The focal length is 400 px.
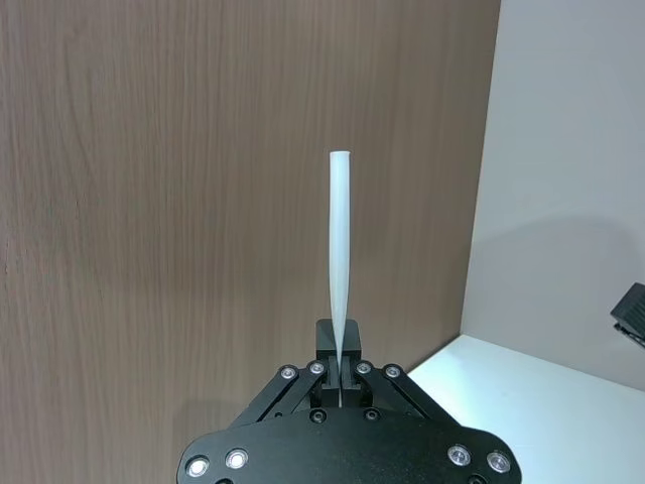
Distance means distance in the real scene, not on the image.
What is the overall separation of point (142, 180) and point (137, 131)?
0.031 metres

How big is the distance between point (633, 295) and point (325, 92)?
29.3 cm

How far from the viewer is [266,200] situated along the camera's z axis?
0.344m

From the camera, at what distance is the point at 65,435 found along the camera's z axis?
24.9 cm

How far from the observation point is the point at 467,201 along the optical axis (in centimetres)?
70.1

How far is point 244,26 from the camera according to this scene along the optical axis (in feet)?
0.975

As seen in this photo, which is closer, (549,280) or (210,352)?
(210,352)

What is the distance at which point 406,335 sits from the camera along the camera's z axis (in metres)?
0.613

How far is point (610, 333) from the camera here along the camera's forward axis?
0.637 meters

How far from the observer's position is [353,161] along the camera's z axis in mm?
428

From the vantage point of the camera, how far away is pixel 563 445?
50.9 cm

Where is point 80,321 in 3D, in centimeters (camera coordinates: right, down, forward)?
(-15.0, 4.8, 24.5)

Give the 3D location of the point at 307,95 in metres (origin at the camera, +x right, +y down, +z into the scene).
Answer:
(-0.012, -0.135, 0.360)

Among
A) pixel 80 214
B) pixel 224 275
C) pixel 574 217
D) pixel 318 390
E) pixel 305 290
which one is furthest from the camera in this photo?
pixel 574 217

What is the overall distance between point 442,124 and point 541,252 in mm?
294

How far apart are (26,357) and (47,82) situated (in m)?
0.155

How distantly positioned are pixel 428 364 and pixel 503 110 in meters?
0.453

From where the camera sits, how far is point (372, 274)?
0.500 meters

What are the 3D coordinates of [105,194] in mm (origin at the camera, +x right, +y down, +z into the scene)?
(-134, -31, 243)

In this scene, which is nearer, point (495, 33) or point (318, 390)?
point (318, 390)

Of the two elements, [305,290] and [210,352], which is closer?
[210,352]

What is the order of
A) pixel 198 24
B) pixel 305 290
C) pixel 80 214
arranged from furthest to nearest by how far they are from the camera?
pixel 305 290 → pixel 198 24 → pixel 80 214

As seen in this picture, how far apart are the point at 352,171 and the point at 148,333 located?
0.258 metres
